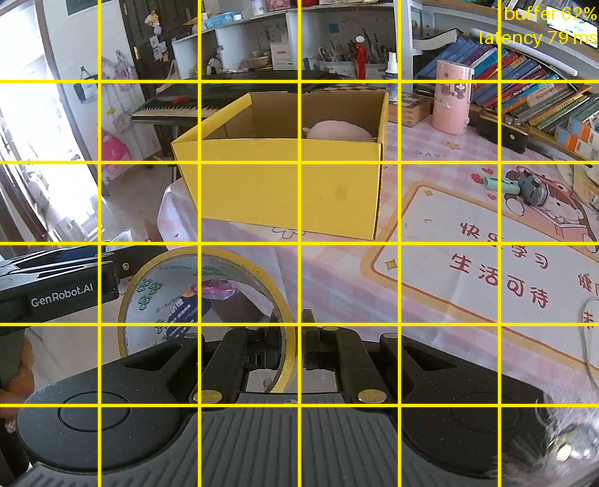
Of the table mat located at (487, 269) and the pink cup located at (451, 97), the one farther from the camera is the pink cup.
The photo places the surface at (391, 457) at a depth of 1.5 inches.
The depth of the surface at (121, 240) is 7.7 inches.
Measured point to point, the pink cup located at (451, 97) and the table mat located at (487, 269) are 16.1 inches apart.
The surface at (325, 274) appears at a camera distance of 11.4 inches.
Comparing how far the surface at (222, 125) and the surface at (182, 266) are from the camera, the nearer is the surface at (182, 266).
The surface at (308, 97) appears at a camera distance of 15.8 inches.
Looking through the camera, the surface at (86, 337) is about 45.1 inches away.
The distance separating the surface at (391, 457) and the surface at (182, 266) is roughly 4.5 inches.
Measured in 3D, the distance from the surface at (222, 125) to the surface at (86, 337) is 55.4 inches.
